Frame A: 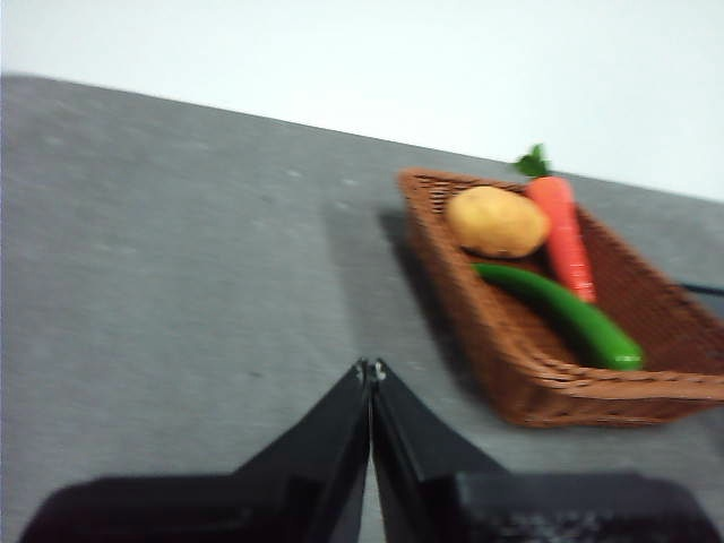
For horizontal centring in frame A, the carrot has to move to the left.
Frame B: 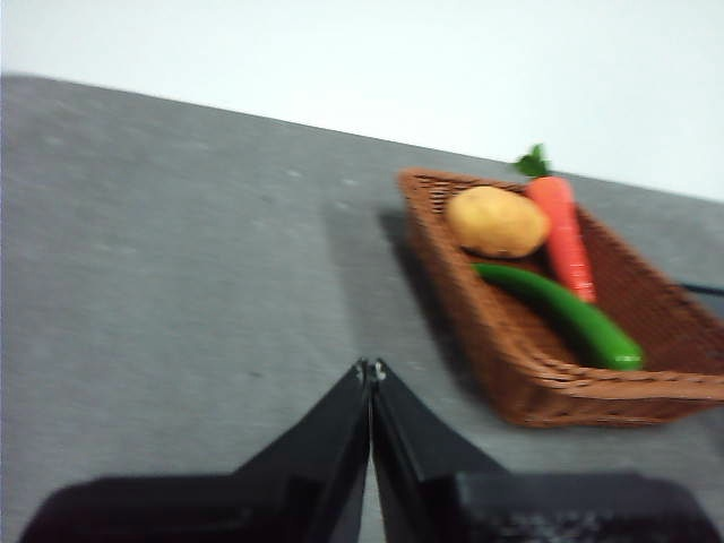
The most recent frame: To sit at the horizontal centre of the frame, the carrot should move left.
